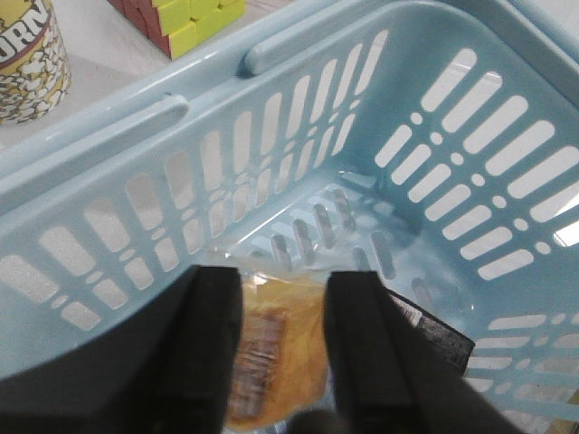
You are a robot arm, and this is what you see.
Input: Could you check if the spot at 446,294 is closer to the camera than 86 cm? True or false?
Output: true
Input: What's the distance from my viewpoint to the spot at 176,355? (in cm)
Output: 8.3 cm
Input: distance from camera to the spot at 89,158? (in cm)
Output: 16.4 cm
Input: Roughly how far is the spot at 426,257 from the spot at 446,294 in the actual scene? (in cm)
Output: 3.1 cm
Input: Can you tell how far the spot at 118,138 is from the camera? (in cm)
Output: 16.5 cm
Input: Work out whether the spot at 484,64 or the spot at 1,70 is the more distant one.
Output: the spot at 1,70
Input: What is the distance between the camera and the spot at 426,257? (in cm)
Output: 35.5 cm
